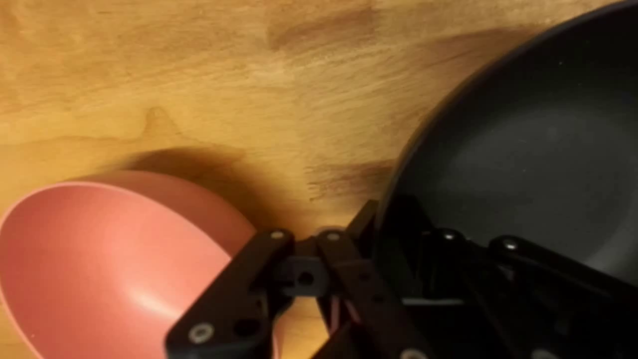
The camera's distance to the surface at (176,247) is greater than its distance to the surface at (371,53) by 7.1 cm.
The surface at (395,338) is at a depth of 7.3 cm.
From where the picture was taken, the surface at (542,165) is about 17.3 cm away.
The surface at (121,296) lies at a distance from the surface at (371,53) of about 24.6 cm.
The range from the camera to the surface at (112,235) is 25.5 cm.
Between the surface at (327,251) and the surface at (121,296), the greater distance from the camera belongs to the surface at (121,296).
